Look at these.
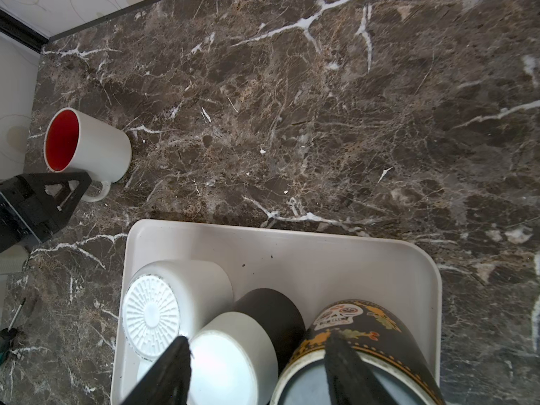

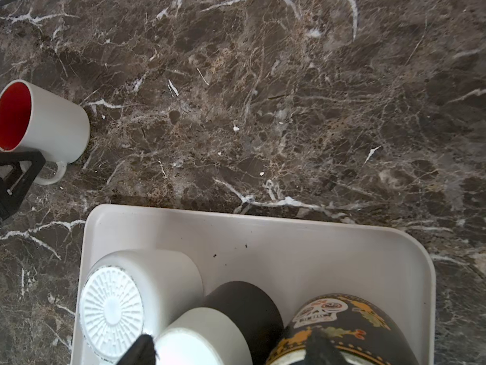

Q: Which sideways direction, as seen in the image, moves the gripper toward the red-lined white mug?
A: left
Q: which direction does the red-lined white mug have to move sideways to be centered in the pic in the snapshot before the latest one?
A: right
